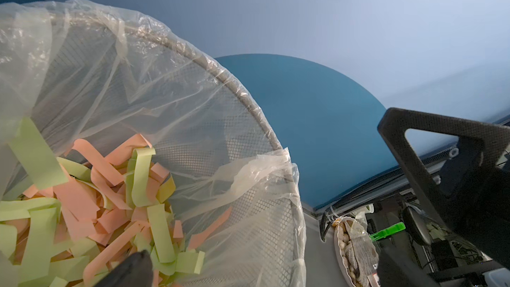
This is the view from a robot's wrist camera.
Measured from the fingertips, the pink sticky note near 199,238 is 22.9 cm away.
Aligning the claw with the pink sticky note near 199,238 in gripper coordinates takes 8.3 cm left and 16.8 cm down.
